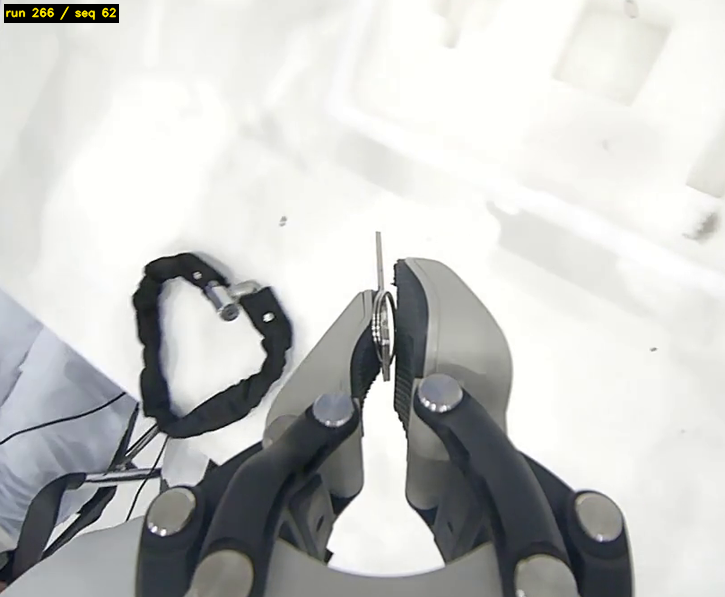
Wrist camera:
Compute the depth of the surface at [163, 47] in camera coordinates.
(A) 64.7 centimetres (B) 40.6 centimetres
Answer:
B
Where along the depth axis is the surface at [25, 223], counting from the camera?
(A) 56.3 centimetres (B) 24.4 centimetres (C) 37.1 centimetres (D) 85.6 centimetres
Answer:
A
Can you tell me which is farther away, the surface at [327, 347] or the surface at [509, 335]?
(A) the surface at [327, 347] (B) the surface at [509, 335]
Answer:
B
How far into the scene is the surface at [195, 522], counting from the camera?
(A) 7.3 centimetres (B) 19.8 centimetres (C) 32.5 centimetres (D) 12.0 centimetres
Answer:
A
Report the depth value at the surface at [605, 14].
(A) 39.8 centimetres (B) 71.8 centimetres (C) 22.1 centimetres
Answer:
C
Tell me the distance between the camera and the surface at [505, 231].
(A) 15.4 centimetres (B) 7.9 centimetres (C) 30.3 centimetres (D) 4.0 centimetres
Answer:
C
